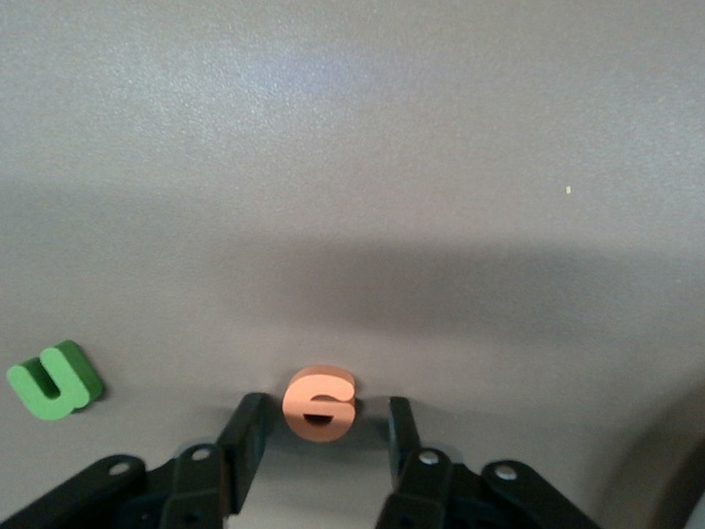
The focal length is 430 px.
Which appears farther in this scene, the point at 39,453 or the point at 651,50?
the point at 39,453

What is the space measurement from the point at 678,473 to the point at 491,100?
0.496ft

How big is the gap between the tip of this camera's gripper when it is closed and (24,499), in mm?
122

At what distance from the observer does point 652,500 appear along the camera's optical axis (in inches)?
6.23

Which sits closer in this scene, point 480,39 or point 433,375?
point 480,39

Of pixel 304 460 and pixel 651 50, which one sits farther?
pixel 304 460

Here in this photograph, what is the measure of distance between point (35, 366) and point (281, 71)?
0.134 meters

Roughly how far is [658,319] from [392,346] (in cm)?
9.3

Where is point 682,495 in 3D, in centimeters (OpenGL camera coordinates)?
(12.2, -8.5, -15.8)

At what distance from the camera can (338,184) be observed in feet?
0.463

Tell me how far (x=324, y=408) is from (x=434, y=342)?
0.146ft

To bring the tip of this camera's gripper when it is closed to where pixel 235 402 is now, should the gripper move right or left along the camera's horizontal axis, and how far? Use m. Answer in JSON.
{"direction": "left", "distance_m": 0.033}

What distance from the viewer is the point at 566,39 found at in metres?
0.132

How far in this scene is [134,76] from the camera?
0.446 ft

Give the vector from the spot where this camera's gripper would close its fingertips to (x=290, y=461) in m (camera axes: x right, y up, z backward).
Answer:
(-0.014, -0.013, 0.004)

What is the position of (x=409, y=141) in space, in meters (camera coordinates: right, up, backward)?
(0.017, 0.040, -0.138)

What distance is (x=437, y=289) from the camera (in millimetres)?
147

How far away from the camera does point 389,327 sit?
0.150m

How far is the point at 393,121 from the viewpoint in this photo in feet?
0.450

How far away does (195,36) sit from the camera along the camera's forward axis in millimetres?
134

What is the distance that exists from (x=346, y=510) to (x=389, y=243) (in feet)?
0.343

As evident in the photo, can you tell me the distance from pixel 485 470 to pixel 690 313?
0.321 feet

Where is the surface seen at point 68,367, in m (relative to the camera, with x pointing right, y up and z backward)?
(-0.099, -0.035, -0.146)

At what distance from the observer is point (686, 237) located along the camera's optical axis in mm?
142

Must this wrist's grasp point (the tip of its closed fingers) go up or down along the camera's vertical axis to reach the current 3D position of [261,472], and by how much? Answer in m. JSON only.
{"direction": "down", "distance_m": 0.018}
